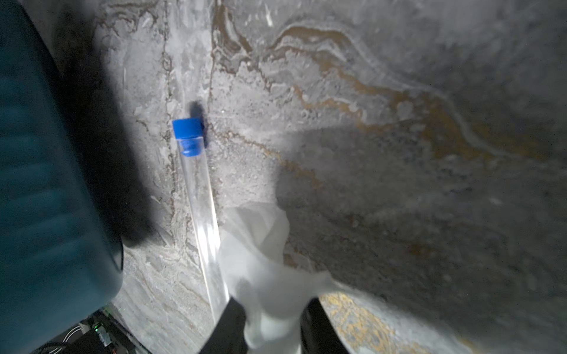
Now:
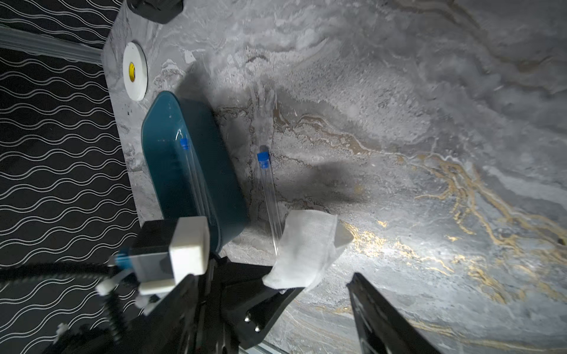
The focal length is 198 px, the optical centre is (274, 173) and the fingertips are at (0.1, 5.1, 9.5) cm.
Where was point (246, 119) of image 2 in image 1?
[155, 35]
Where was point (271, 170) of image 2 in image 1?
[207, 160]
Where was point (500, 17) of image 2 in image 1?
out of view
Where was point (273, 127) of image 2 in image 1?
[211, 58]
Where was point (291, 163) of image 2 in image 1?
[249, 152]
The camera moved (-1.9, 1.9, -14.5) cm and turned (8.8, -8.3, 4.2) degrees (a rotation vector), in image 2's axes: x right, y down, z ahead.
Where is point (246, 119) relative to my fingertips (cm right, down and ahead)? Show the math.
Match in image 1: (155, 35)
Lens distortion: small
Corrected for the turn = (155, 35) rotated by (-8.8, 8.3, -4.2) degrees = (192, 90)
Disparity in x = 192 − 246 = -54 px
Pixels from centre = 192 − 274 = -82 px
Depth = (focal length × move right − pixels from centre × move ahead) / disparity = (198 × (-1.9) − (-82) × (-14.5)) / (-54) = (-376.2 − 1189) / (-54) = -1565.2 / (-54) = 29.0 cm
Right of the camera ≈ -4.1 cm
Down from the camera ≈ -7.4 cm
From the fingertips = (right, down, depth) − fingertips = (-4.1, -7.4, 29.0) − (0.1, 5.1, 9.5) = (-4.2, -12.5, 19.5) cm
Between the fingers? no
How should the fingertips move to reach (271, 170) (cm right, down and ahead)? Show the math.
Match in image 1: (207, 160)
Lens distortion: small
Corrected for the turn = (207, 160) rotated by (-8.8, 8.3, -4.2) degrees = (238, 194)
Disparity in x = 238 − 271 = -33 px
Pixels from centre = 238 − 274 = -36 px
Depth = (focal length × move right − pixels from centre × move ahead) / disparity = (198 × (-1.9) − (-36) × (-14.5)) / (-33) = (-376.2 − 522) / (-33) = -898.2 / (-33) = 27.2 cm
Right of the camera = (x − centre x) × depth / focal length = (271 − 274) × 27.2 / 198 = -0.4 cm
Down from the camera = (y − centre y) × depth / focal length = (170 − 173) × 27.2 / 198 = -0.4 cm
From the fingertips = (right, down, depth) − fingertips = (-0.4, -0.4, 27.2) − (0.1, 5.1, 9.5) = (-0.5, -5.5, 17.7) cm
Between the fingers? no
